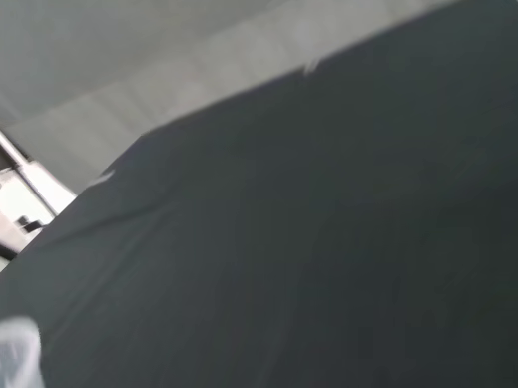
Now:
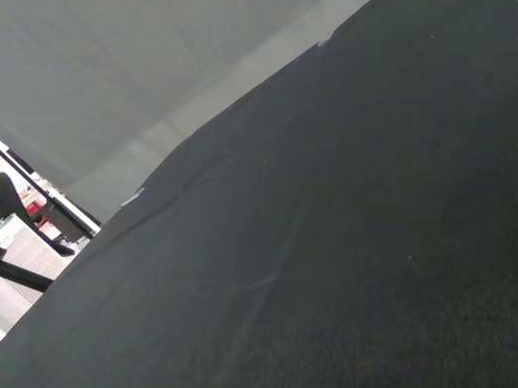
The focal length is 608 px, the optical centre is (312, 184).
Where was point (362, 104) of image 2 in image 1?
[352, 174]
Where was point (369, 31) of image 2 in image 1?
[358, 82]
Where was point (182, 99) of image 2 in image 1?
[144, 62]
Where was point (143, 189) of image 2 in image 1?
[111, 172]
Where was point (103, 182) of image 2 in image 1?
[47, 128]
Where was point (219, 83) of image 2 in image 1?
[185, 54]
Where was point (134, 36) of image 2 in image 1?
out of view
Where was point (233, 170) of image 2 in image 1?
[217, 194]
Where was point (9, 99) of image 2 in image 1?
out of view
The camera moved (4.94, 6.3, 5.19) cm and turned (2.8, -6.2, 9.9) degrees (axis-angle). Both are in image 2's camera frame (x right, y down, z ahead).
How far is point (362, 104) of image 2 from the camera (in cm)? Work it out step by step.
Match in image 1: (352, 174)
Lens distortion: small
With the camera's turn undone = (352, 174) rotated by (-2.8, 6.2, -9.9) degrees = (419, 191)
Shift in y = 191 - 104 = 87 px
Pixels from centre = 191 - 184 = 7 px
Depth = (focal length × move down - pixels from centre × move ahead) / shift = (608 × 6.3 - 7 × 5.19) / 87 = (3830.4 - 36.33) / 87 = 3794.07 / 87 = 43.6 cm
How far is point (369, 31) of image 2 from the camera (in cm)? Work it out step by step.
Match in image 1: (358, 82)
Lens distortion: small
With the camera's turn undone = (358, 82) rotated by (-2.8, 6.2, -9.9) degrees = (408, 99)
Shift in y = 99 - 31 = 68 px
Pixels from centre = 99 - 184 = -85 px
Depth = (focal length × move down - pixels from centre × move ahead) / shift = (608 × 6.3 - (-85) × 5.19) / 68 = (3830.4 - (-441.15)) / 68 = 4271.55 / 68 = 62.8 cm
